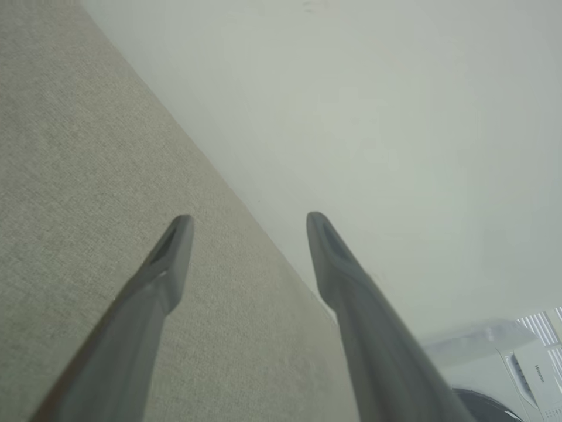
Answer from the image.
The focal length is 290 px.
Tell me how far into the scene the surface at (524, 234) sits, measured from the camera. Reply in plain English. I'd estimate 85.2 cm.
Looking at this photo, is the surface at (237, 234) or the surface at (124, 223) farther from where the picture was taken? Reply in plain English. The surface at (237, 234) lies farther out.
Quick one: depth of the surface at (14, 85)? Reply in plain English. Approximately 18.1 cm.
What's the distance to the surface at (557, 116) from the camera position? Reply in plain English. Close to 64.0 cm.
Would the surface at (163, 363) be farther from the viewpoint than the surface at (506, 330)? no
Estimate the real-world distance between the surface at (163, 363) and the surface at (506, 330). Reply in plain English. 135.5 cm
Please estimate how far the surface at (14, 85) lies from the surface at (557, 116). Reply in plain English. It's about 93.7 cm.
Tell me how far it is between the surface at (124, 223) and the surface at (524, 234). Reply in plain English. Around 104.5 cm, point to point.
